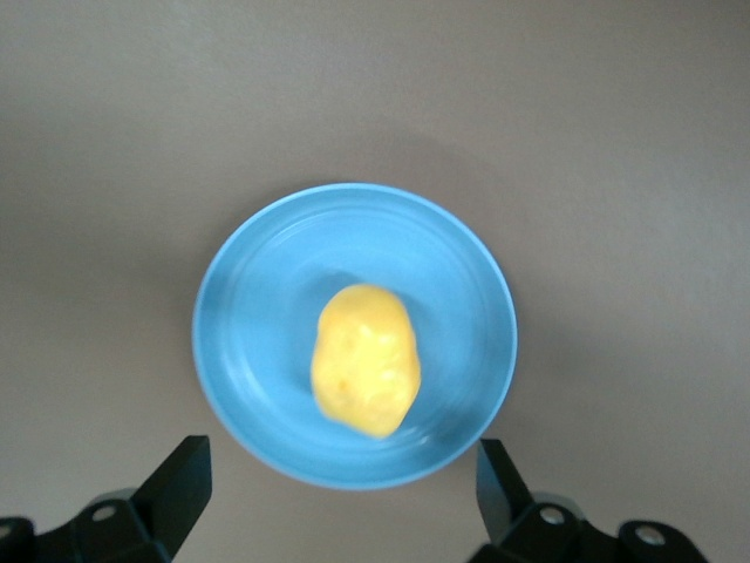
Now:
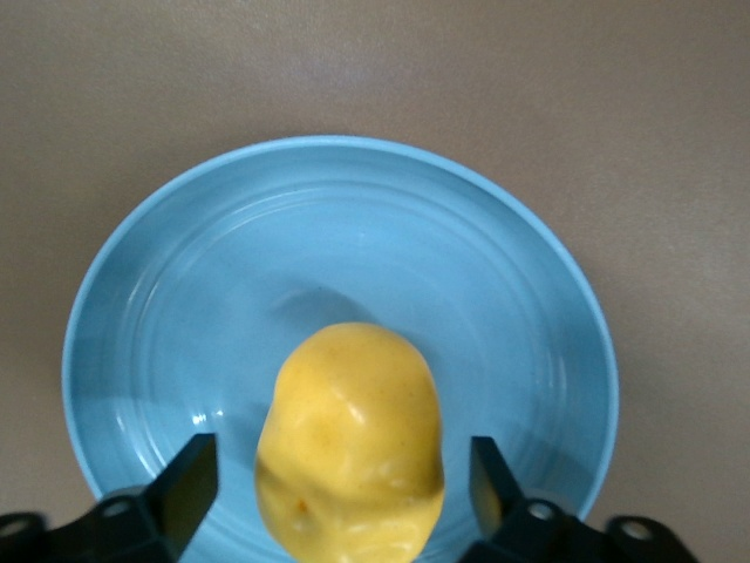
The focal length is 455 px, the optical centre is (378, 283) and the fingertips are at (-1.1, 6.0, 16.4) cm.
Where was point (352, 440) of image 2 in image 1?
[365, 342]
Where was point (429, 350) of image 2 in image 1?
[405, 298]
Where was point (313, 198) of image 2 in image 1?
[328, 218]
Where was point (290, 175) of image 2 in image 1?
[313, 207]
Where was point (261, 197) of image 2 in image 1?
[297, 221]
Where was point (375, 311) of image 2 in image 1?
[370, 279]
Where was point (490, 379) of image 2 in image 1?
[445, 313]
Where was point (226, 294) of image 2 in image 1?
[281, 280]
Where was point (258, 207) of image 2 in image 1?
[295, 227]
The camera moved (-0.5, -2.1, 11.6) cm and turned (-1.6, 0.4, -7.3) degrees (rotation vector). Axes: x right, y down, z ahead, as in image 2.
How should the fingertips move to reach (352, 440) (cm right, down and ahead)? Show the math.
In image 1: (365, 342)
Lens distortion: small
Without the rotation = (365, 342) rotated by (1.6, -0.4, 7.3) degrees = (355, 327)
Parallax in y = 327 - 440 = -113 px
Pixels from centre = 327 - 283 = 44 px
Depth = (focal length × move down - pixels from centre × move ahead) / parallax = (455 × (-2.1) - 44 × 11.6) / (-113) = (-955.5 - 510.4) / (-113) = -1465.9 / (-113) = 13.0 cm
Right of the camera = (x - centre x) × depth / focal length = (352 - 378) × 13.0 / 455 = -0.7 cm
Down from the camera = (y - centre y) × depth / focal length = (440 - 283) × 13.0 / 455 = 4.5 cm
From the fingertips = (right, down, depth) - fingertips = (-0.7, 4.5, 13.0) - (-1.1, 6.0, 16.4) = (0.4, -1.5, -3.4) cm
Would the fingertips close on that exact spot? no
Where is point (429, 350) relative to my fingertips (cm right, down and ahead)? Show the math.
In image 1: (405, 298)
Lens distortion: small
Without the rotation = (405, 298) rotated by (1.6, -0.4, 7.3) degrees = (400, 288)
Parallax in y = 288 - 350 = -62 px
Pixels from centre = 288 - 283 = 5 px
Depth = (focal length × move down - pixels from centre × move ahead) / parallax = (455 × (-2.1) - 5 × 11.6) / (-62) = (-955.5 - 58) / (-62) = -1013.5 / (-62) = 16.3 cm
Right of the camera = (x - centre x) × depth / focal length = (429 - 378) × 16.3 / 455 = 1.8 cm
Down from the camera = (y - centre y) × depth / focal length = (350 - 283) × 16.3 / 455 = 2.4 cm
From the fingertips = (right, down, depth) - fingertips = (1.8, 2.4, 16.3) - (-1.1, 6.0, 16.4) = (2.9, -3.6, -0.1) cm
Would the fingertips close on that exact spot? no
